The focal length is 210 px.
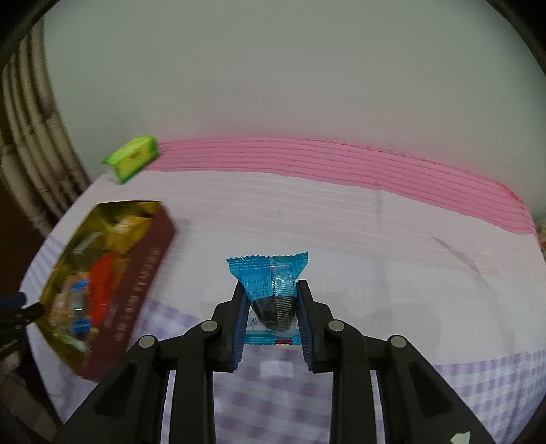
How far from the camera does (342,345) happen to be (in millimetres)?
64

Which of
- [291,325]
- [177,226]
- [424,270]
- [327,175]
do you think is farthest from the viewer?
[327,175]

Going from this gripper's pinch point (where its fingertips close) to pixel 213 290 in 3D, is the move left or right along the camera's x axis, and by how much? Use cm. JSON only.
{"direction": "left", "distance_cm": 6.1}

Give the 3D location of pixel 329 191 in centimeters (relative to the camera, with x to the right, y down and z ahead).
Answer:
(8.9, -5.9, 30.4)

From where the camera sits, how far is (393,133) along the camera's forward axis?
0.375 m

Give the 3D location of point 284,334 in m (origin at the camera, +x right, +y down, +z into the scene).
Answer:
(0.008, 0.059, 0.109)

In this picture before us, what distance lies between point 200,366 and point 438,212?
0.364 meters

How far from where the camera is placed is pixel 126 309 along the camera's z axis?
0.553 feet

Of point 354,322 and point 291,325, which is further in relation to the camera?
point 354,322

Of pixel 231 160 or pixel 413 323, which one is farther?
pixel 231 160

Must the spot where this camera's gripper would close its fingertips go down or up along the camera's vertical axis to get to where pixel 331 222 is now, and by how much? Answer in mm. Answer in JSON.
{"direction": "up", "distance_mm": 48}

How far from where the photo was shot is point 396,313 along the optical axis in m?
0.172

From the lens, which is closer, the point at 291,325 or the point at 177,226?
the point at 291,325

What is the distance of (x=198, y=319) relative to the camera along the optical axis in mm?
187

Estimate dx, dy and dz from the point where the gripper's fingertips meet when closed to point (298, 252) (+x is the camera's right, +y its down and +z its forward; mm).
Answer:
(31, -12, 107)

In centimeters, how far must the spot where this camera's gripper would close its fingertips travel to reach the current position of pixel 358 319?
10.6

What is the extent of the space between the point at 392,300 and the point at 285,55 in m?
0.470

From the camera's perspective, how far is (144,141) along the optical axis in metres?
0.419

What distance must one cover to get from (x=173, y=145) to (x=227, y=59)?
0.897 ft

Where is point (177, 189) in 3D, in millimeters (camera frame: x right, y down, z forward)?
(-165, -75, 346)

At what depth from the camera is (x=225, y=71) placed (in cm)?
38.6

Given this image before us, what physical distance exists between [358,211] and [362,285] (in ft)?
0.371

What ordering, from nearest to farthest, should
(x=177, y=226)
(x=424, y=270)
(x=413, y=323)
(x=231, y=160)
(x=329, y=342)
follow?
(x=329, y=342)
(x=413, y=323)
(x=424, y=270)
(x=177, y=226)
(x=231, y=160)

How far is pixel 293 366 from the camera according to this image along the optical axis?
15.3 cm

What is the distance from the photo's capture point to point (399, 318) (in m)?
0.168

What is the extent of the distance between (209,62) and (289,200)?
410 millimetres

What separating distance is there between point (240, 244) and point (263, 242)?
2.7 cm
